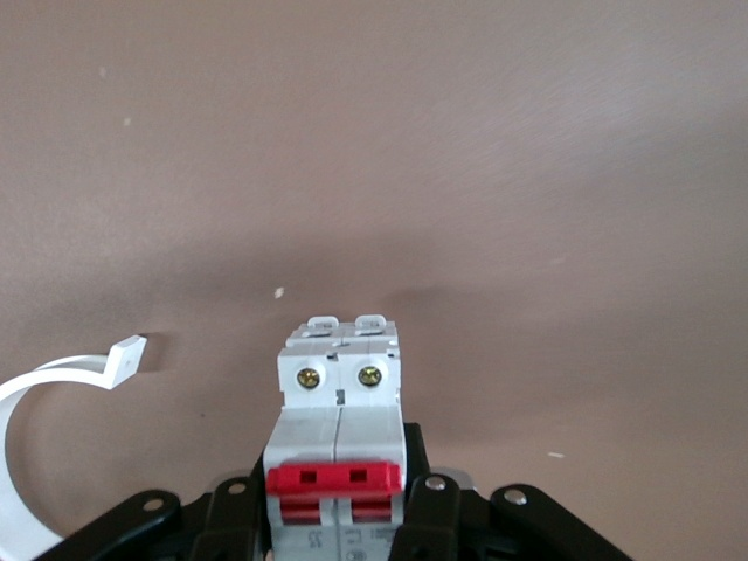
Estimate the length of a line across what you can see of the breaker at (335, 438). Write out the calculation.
Actual span: about 3.7 cm
Opposite edges: (270, 438), (403, 438)
Span in the image = 403 - 270 = 133 px
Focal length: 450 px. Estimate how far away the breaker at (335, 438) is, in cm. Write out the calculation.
Distance from the camera = focal length * actual span / span in the image = 450 * 3.7 / 133 = 12.5 cm
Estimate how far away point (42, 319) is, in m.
0.220
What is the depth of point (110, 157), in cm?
20.4
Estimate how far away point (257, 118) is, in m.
0.197
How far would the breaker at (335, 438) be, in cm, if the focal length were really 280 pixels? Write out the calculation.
Distance from the camera = focal length * actual span / span in the image = 280 * 3.7 / 133 = 7.8 cm
